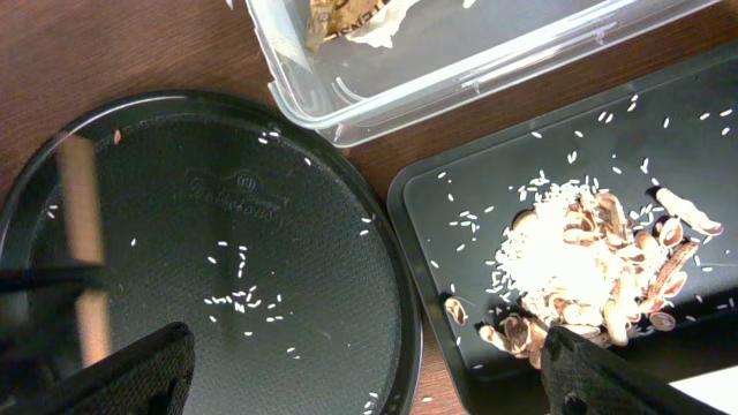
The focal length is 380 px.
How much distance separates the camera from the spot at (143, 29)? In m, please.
0.294 meters or so.
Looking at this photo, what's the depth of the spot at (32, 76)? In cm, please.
Its depth is about 31.2 centimeters.
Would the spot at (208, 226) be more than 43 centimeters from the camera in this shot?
no
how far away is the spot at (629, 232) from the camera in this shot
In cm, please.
Roughly 25.6 centimeters from the viewpoint.
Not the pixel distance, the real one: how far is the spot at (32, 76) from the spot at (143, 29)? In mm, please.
I'd say 109 millimeters.
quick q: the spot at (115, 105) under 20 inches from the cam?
yes
